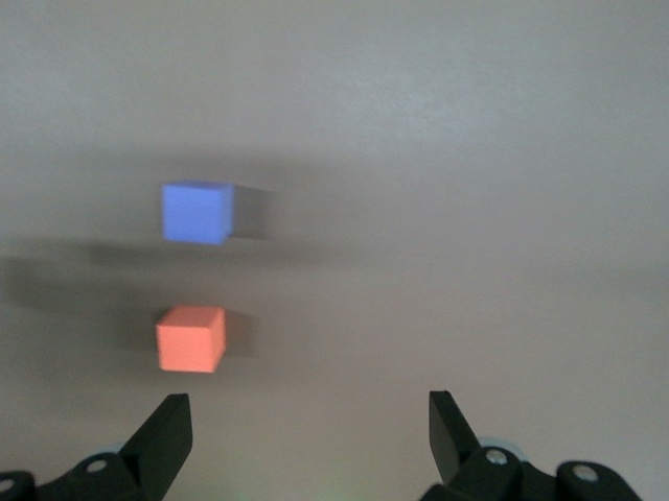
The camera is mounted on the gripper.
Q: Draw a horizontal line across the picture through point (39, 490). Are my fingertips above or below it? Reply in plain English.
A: The fingertips appear above point (39, 490) in the picture.
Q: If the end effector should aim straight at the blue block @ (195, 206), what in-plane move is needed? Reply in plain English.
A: 137 millimetres to the left and 77 millimetres up, then it's aligned.
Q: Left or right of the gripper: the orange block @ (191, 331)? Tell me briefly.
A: Confirmed: left.
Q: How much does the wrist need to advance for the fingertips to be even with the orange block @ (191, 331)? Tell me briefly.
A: About 309 millimetres.
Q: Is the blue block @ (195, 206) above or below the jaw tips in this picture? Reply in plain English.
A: In the picture, the blue block @ (195, 206) is above the jaw tips.
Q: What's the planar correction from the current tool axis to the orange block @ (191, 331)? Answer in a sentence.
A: In the gripper's frame, pointing the fingers straight at the orange block @ (191, 331) calls for a shift of 158 millimetres to the left and 70 millimetres down.
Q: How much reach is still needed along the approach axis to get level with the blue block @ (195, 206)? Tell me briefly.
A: Around 280 millimetres forward.
